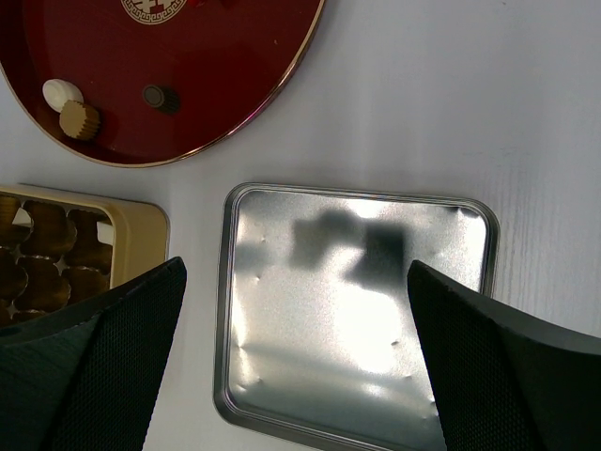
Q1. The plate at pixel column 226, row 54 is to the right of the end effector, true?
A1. no

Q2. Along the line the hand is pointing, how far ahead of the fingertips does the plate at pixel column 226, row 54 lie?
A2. 19.0 cm

